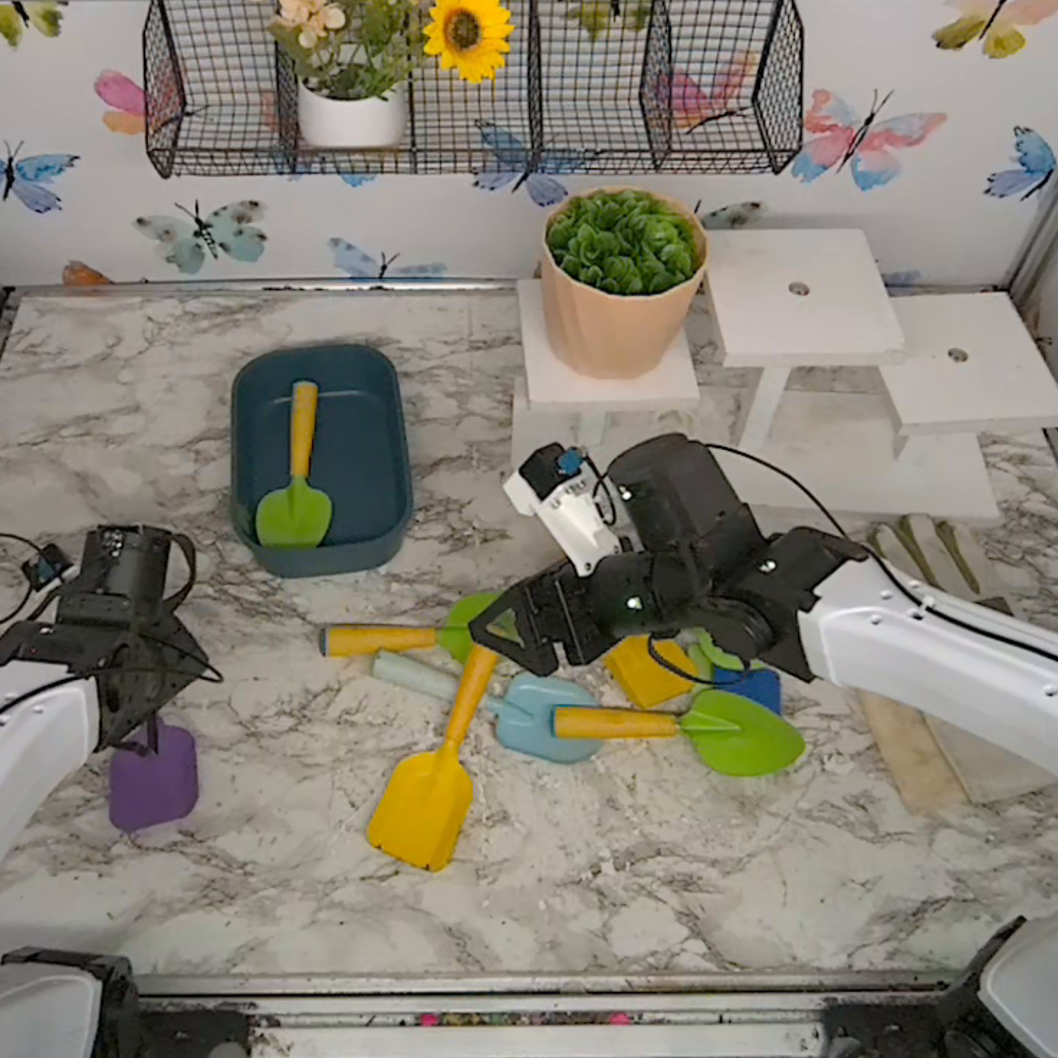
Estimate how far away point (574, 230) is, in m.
0.88
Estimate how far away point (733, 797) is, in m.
0.88
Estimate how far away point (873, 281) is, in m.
0.93
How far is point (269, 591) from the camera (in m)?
1.00
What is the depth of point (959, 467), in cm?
106.8
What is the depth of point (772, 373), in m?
0.98
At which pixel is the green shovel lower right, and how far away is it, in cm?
(735, 730), 88.9 cm
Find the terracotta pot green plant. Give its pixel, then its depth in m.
(621, 266), 0.856 m
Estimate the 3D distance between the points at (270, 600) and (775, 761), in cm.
45.8
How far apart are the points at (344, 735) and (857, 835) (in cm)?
42.0
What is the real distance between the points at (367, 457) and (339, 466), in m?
0.03
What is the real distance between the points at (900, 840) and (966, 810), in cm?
6.4
